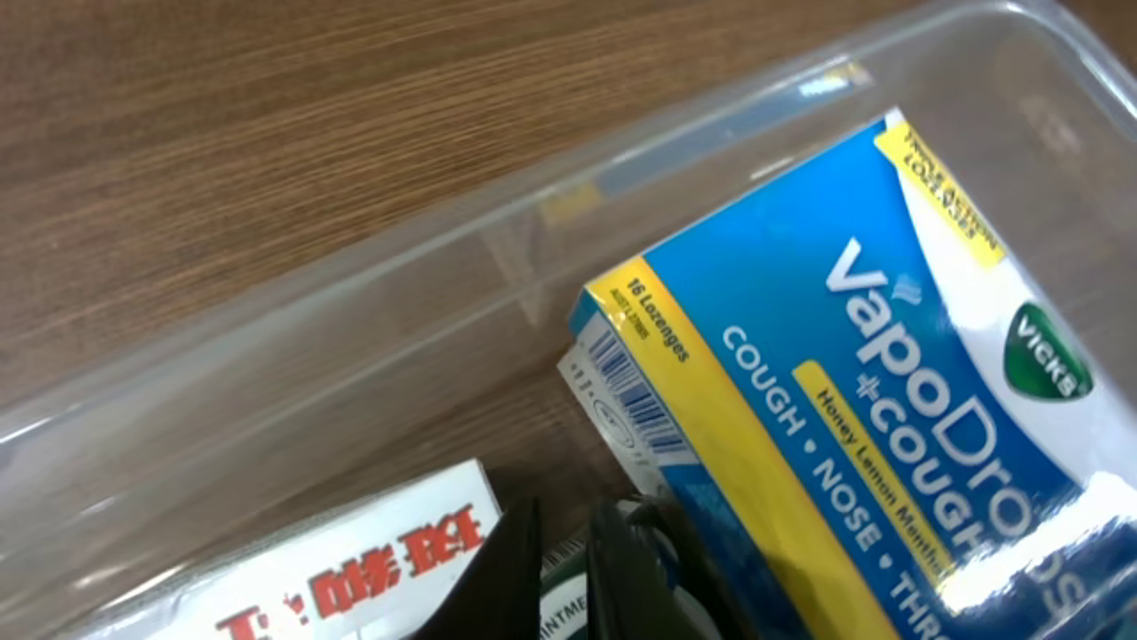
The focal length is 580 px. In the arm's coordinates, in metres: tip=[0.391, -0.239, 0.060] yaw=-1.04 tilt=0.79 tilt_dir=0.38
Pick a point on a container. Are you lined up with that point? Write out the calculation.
Container: at (373, 370)
Going straight down, the gripper lands at: (528, 520)
Offset right in the picture ≈ -0.045 m
Offset up in the picture ≈ 0.040 m
Picture right, in the arm's axes = (cos(yaw), sin(yaw)) = (cos(-1.04), sin(-1.04)) = (0.506, -0.862)
Picture up, in the arm's axes = (-sin(yaw), cos(yaw)) = (0.862, 0.506)
Move = offset right * picture right + offset up * picture up = -0.045 * (0.506, -0.862) + 0.040 * (0.862, 0.506) = (0.012, 0.059) m
Target = tip + move = (0.391, -0.239) + (0.012, 0.059) = (0.403, -0.180) m
Length of the move = sqrt(0.012^2 + 0.059^2) = 0.060 m
Lined up (within 0.02 m)? 0.060 >= 0.02, so no
